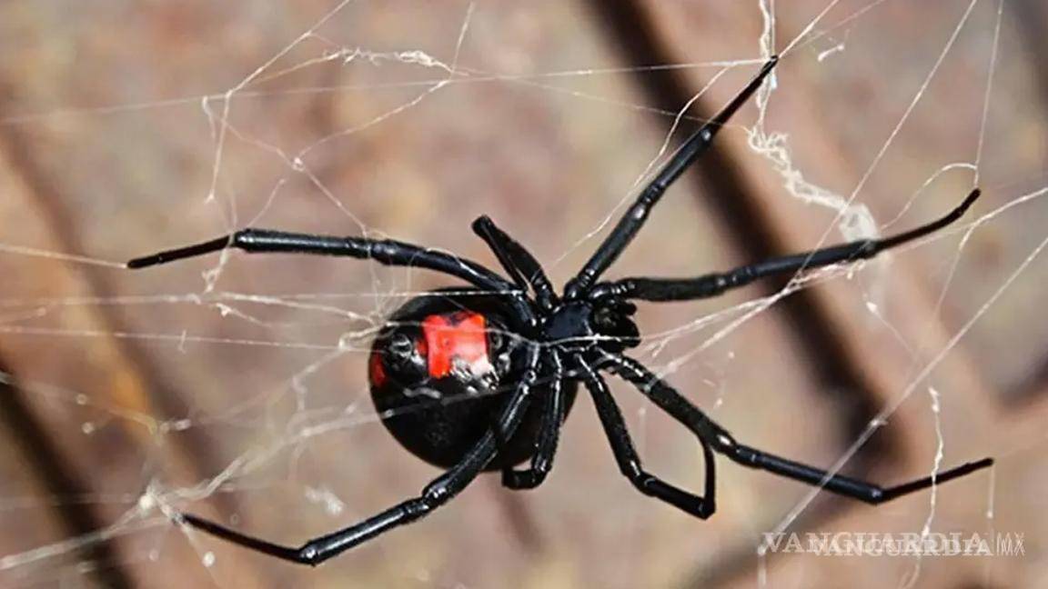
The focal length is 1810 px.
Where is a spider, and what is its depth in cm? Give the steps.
Position in the image: (542, 358)
Opposite edges: (126, 264), (976, 195)
Apparent size = sqrt((976 - 126)**2 + (264 - 195)**2) = 853 px
Real size ~ 3.7 cm
Depth = focal length * real size / apparent size = 1810 * 3.7 / 853 = 7.9 cm
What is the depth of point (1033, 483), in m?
0.083
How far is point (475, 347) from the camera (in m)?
0.077
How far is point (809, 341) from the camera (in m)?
0.088
